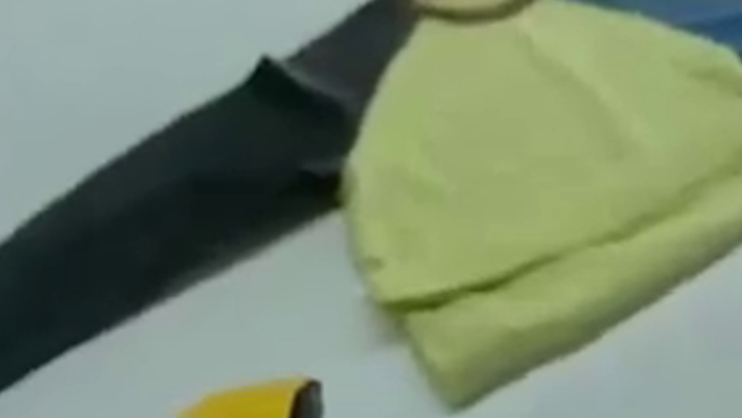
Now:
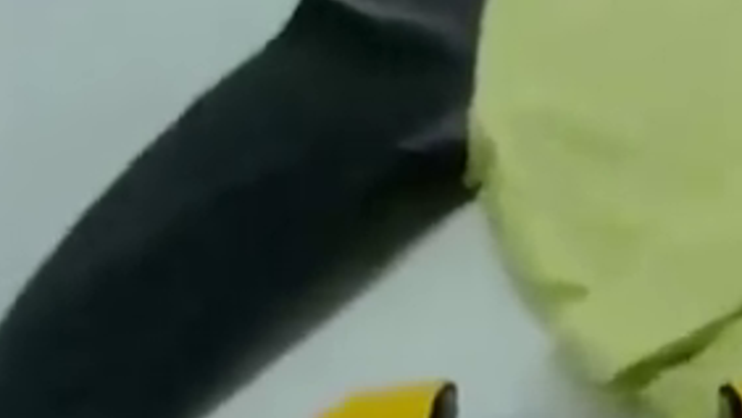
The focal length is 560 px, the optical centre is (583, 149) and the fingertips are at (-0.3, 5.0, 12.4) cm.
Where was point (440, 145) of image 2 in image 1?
[326, 172]
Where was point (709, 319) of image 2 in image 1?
[447, 288]
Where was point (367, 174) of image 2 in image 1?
[281, 179]
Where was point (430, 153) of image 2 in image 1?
[320, 175]
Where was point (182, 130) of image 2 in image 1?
[169, 133]
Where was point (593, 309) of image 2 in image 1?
[386, 274]
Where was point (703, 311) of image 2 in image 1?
[449, 285]
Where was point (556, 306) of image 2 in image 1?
[368, 270]
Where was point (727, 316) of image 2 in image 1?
[462, 289]
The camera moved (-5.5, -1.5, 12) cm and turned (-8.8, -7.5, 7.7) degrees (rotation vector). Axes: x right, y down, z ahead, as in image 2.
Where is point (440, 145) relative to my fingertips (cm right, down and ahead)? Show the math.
In image 1: (326, 172)
Lens distortion: too large to triangulate
Depth by eye ≈ 17.2 cm
Right of the camera = (x − centre x) × depth ÷ focal length = (440 − 583) × 17.2 ÷ 560 = -4.4 cm
Down from the camera = (y − centre y) × depth ÷ focal length = (145 − 149) × 17.2 ÷ 560 = -0.1 cm
From the fingertips = (right, down, depth) − fingertips = (-4.4, -0.1, 17.2) − (-0.3, 5.0, 12.4) = (-4.1, -5.1, 4.8) cm
Between the fingers? no
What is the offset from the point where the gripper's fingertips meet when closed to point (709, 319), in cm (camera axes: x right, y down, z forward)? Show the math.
In image 1: (447, 288)
Lens distortion: small
Without the rotation = (447, 288) rotated by (8.8, 7.5, -7.7) degrees = (538, 209)
Parallax in x = 538 − 709 = -171 px
Pixels from centre = 538 − 583 = -45 px
Depth = (focal length × move right − pixels from centre × move ahead) ÷ parallax = (560 × (-5.5) − (-45) × 12) ÷ (-171) = (-3080 − (-540)) ÷ (-171) = -2540 ÷ (-171) = 14.9 cm
Right of the camera ≈ 3.5 cm
Down from the camera ≈ 4.8 cm
From the fingertips = (right, down, depth) − fingertips = (3.5, 4.8, 14.9) − (-0.3, 5.0, 12.4) = (3.8, -0.2, 2.5) cm
Between the fingers? no
